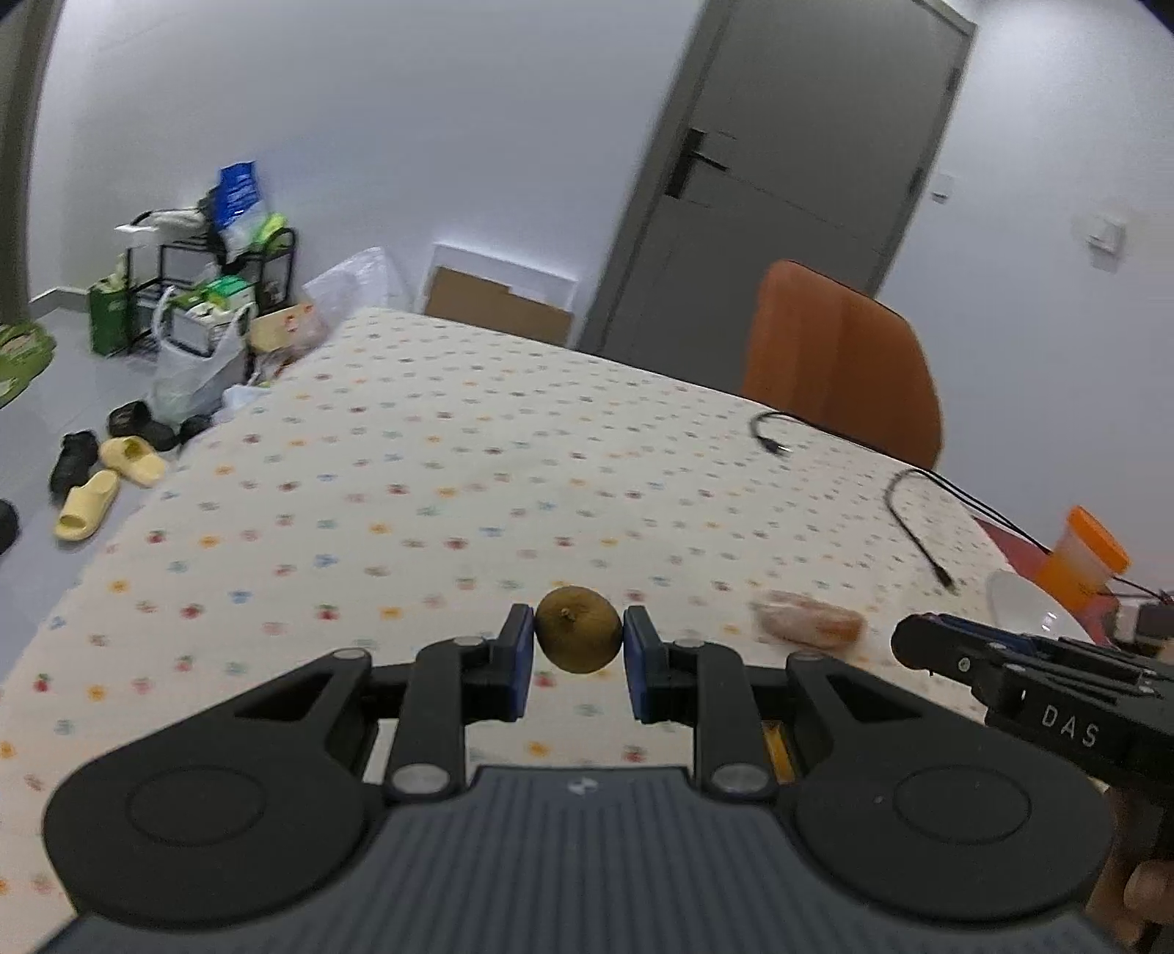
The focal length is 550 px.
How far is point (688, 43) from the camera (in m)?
1.19
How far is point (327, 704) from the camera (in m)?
0.07
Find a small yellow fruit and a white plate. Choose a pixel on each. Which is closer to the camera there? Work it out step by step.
Small yellow fruit: at (577, 624), depth ≈ 14.3 cm
White plate: at (1021, 607), depth ≈ 35.6 cm
Depths: 14.3 < 35.6
Closer: small yellow fruit
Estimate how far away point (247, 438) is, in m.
0.26
